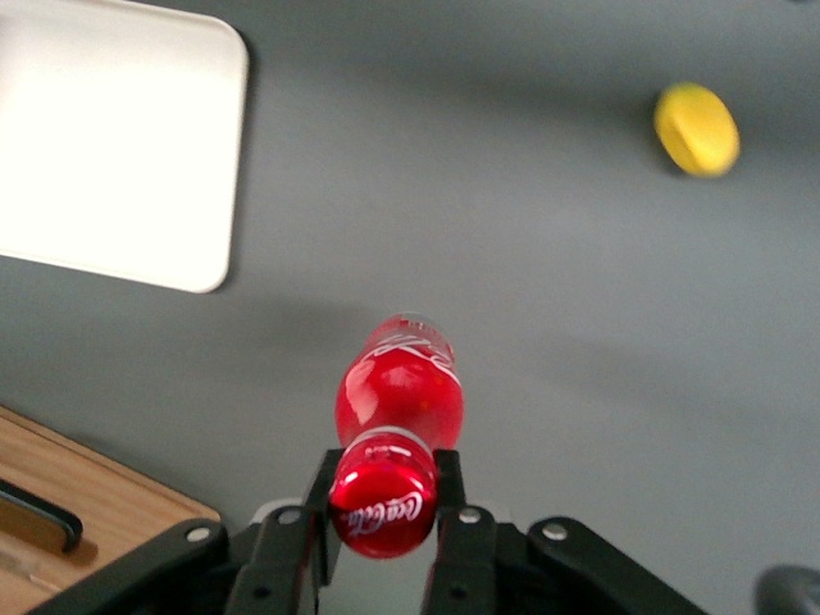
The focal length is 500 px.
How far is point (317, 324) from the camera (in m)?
0.53
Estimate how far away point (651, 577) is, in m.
0.09
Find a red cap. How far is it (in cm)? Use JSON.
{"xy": [382, 492], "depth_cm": 12.4}
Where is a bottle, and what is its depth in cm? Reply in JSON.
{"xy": [400, 402], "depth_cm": 17.2}
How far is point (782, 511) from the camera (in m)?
0.56
